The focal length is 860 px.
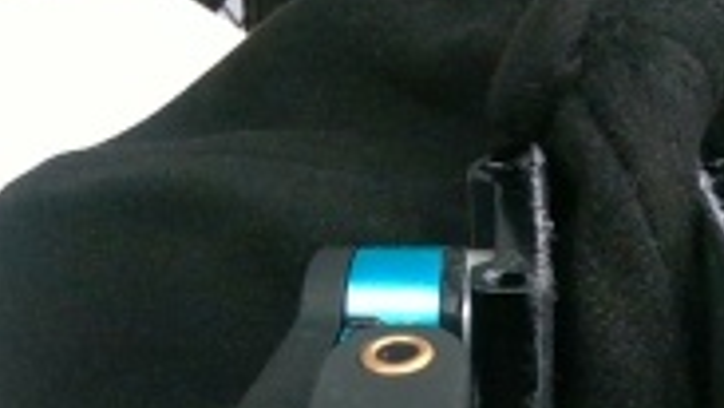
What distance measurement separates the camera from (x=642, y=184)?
9.3cm

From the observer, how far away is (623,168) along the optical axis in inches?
3.77

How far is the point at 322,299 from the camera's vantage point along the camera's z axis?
0.273ft

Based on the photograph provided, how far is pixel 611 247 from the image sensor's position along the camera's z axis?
0.293 ft

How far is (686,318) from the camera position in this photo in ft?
0.29

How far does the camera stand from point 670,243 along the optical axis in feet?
0.29

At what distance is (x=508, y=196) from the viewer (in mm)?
99

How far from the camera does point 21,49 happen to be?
2.068 ft

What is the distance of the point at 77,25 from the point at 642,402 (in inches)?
24.94

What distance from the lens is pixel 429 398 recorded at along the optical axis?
64mm

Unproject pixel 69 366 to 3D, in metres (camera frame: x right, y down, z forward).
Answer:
(-0.044, 0.025, 0.143)

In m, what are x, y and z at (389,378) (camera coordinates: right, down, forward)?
(0.002, 0.013, 0.067)

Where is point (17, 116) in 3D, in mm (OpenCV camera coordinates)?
(-207, -55, 573)
